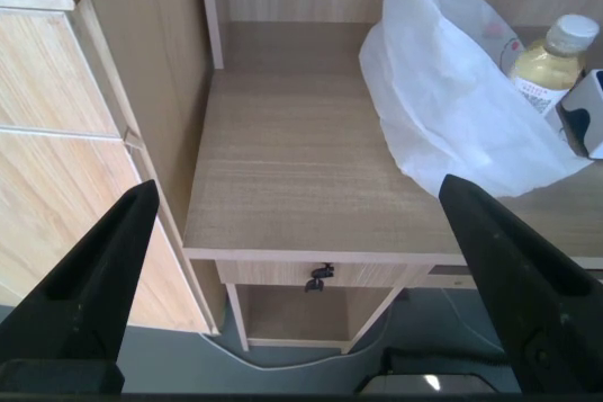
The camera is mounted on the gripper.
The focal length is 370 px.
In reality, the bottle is 0.056m wide.
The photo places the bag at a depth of 0.430m.
